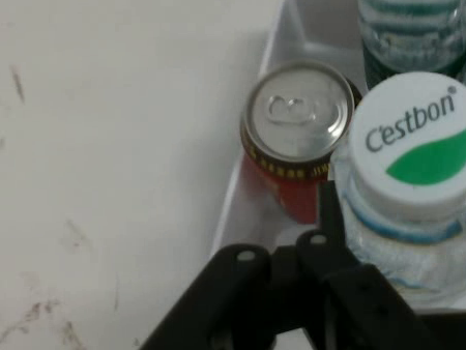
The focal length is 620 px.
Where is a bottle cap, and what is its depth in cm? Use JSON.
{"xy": [420, 136], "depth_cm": 15.5}
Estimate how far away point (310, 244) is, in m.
0.146
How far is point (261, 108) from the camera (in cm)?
30.3
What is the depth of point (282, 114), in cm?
30.1
